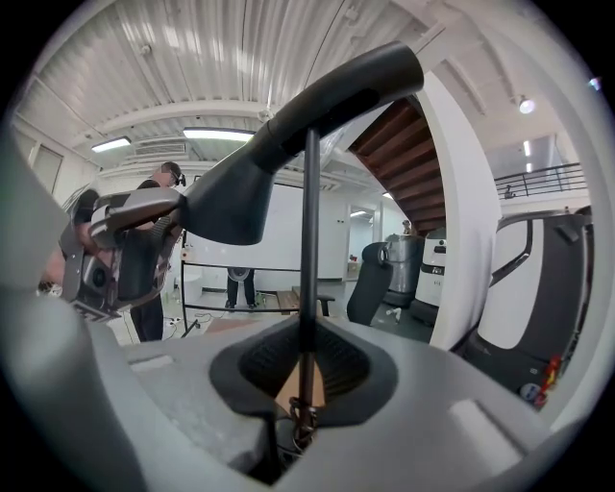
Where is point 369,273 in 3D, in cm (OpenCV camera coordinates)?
(46.0, 21.0, 103.0)

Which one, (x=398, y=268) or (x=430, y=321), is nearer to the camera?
(x=430, y=321)

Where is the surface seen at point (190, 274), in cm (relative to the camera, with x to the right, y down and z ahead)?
(-230.1, 56.9, 237.5)

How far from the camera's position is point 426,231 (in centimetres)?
250.7

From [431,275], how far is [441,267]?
0.491 ft

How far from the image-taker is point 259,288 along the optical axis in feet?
10.370

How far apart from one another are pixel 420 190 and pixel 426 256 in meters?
1.238

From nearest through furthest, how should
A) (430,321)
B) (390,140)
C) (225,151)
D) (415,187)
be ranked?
1. (430,321)
2. (390,140)
3. (415,187)
4. (225,151)

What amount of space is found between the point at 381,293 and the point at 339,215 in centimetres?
318.0

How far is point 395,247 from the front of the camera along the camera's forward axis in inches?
81.99

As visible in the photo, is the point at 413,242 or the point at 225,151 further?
the point at 225,151

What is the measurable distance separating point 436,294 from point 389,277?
3.600 ft

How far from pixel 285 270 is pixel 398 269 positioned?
5.499 feet

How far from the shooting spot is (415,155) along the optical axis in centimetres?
155.2

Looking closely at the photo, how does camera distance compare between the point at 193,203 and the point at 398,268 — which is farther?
the point at 398,268

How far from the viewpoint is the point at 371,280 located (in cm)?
95.5

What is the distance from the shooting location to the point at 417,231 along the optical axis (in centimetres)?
272.4

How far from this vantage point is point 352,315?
106.0cm

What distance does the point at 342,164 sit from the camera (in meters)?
2.625

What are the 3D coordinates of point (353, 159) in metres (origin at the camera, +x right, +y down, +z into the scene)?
(0.824, -1.561, 2.370)

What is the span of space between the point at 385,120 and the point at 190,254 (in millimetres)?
2767

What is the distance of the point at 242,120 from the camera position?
1736 millimetres

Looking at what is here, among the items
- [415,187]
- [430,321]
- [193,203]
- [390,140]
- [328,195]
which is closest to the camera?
[193,203]
